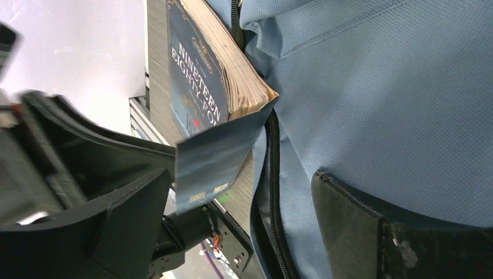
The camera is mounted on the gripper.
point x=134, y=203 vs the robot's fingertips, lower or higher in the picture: lower
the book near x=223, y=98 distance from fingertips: 0.065 metres
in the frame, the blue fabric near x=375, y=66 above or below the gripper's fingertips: above
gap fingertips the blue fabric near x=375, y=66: 0.091 metres
